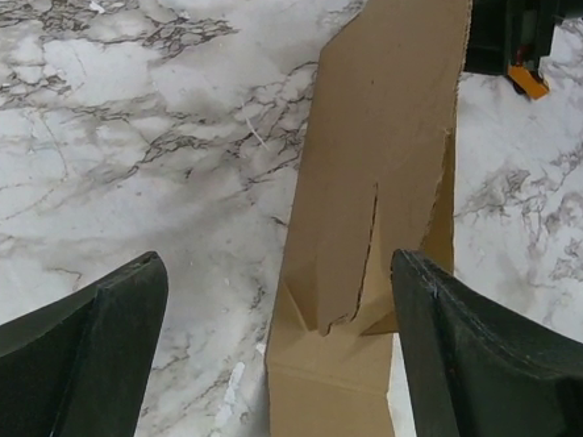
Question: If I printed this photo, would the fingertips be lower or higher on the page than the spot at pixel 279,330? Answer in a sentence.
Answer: In the photo, the fingertips appear higher than the spot at pixel 279,330.

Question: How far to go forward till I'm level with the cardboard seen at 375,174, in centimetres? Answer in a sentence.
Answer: The approach depth from the fingertips to the cardboard seen at 375,174 is about 7.5 centimetres.

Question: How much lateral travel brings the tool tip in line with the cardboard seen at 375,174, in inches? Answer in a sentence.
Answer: The TCP must translate sideways to align with the cardboard seen at 375,174, by 1.6 inches to the right.

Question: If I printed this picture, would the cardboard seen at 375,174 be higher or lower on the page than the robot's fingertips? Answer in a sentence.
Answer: The cardboard seen at 375,174 is higher in the picture.

